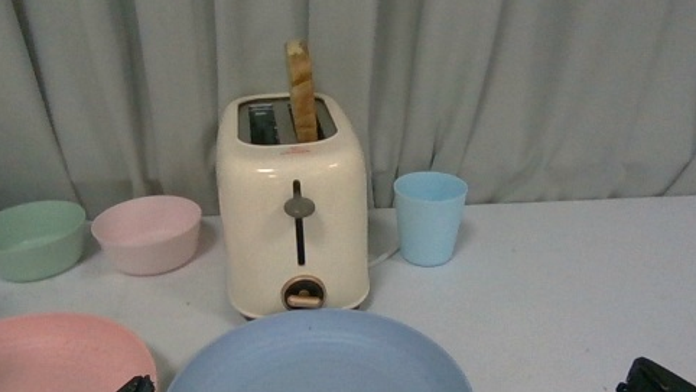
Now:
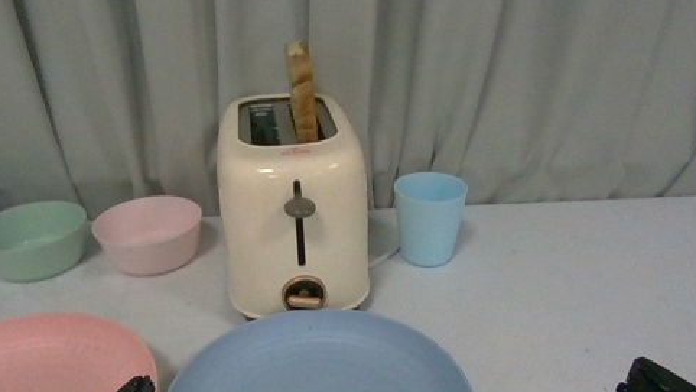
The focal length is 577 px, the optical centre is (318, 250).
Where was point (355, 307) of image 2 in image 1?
[355, 307]
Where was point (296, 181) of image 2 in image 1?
[296, 181]
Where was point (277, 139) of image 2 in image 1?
[277, 139]
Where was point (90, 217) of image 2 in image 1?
[89, 217]
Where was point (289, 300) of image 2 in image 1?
[289, 300]
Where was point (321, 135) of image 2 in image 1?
[320, 134]
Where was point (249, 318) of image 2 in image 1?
[248, 318]
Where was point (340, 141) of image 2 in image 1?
[339, 140]
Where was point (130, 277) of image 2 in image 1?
[130, 276]
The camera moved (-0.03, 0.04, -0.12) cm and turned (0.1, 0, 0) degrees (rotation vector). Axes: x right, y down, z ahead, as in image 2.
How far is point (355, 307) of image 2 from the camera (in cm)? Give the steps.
Match in image 1: (355, 307)
Lens distortion: small
With the camera's turn undone = (355, 307) rotated by (-0.1, 0, 0) degrees = (355, 308)
Shift in y = 308 - 307 = 1 px, too small to triangulate
Depth by eye ≈ 55.2 cm
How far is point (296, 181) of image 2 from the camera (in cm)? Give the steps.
Match in image 1: (296, 181)
Lens distortion: small
With the camera's turn undone = (296, 181) rotated by (-0.1, 0, 0) degrees = (296, 182)
Shift in y = 182 - 181 = 1 px, too small to triangulate
Depth by eye ≈ 46.7 cm
